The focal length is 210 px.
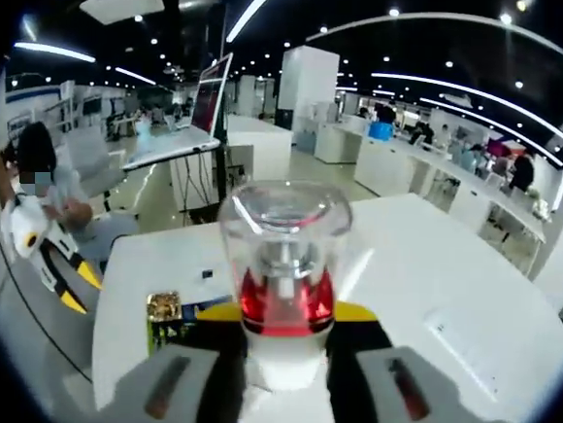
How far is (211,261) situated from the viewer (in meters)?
0.388

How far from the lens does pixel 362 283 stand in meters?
0.363

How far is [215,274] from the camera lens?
1.172 feet

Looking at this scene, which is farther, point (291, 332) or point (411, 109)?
point (411, 109)

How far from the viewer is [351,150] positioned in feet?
11.742

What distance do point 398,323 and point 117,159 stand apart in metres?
2.128

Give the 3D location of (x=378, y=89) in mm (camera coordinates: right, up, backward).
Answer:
(2938, 3737, -4912)

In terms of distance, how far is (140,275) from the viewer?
0.319m

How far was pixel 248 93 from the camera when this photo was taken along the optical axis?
515.4 centimetres

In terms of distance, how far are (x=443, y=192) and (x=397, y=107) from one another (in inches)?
118.51

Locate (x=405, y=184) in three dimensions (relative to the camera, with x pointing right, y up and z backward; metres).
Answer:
(1.625, 0.359, -2.305)

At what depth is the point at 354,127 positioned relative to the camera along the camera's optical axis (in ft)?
9.983

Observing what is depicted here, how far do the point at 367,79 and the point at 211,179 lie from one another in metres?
5.626

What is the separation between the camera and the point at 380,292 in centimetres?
34.1

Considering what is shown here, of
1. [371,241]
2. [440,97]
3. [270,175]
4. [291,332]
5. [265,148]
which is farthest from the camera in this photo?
[440,97]

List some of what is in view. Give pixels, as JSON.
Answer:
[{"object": "white pump bottle", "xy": [284, 275]}]

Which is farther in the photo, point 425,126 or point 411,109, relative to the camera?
point 411,109

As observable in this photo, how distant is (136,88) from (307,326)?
21.803 ft
